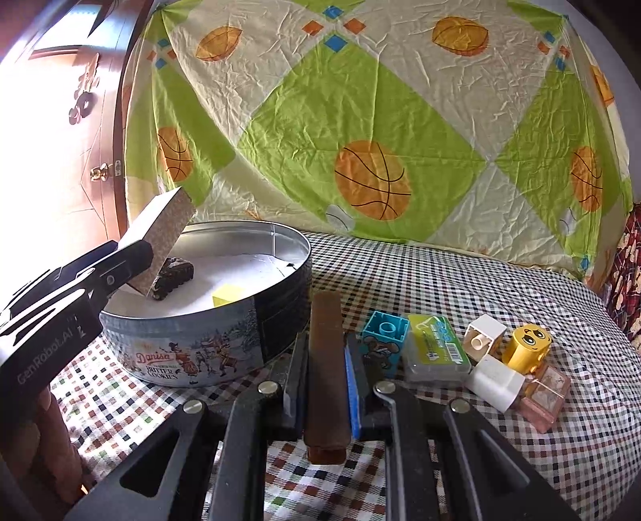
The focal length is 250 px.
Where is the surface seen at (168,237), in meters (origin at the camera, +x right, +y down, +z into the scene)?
(-0.104, -0.026, 0.139)

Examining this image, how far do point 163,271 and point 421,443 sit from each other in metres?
0.312

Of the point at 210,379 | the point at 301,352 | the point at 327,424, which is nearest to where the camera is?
the point at 327,424

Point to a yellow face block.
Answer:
(527, 346)

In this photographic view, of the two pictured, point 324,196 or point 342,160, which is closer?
point 342,160

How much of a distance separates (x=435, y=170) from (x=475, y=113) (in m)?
0.162

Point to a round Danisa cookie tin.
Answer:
(200, 340)

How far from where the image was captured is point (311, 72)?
374mm

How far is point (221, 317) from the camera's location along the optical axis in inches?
5.85

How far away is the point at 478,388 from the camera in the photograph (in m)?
0.153

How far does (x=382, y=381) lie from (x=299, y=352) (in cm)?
3.7

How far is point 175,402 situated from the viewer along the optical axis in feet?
0.460

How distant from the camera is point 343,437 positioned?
7.0 centimetres

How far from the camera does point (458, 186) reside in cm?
41.0

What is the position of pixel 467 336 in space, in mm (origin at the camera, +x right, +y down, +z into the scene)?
(140, 59, 205)

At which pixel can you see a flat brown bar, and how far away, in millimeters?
(325, 380), 90 millimeters

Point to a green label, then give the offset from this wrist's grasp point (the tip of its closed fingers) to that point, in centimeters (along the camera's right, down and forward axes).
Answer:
[436,348], offset (9.1, 2.3, 5.0)

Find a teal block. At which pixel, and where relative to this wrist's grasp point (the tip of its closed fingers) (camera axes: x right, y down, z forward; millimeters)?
[384,332], offset (45, 6, 50)

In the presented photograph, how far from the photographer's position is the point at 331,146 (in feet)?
1.439

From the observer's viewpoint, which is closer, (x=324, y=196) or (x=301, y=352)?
(x=301, y=352)

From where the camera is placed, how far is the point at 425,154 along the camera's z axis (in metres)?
0.401

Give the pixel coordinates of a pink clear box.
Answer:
[545, 392]

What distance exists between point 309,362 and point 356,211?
1.436 feet
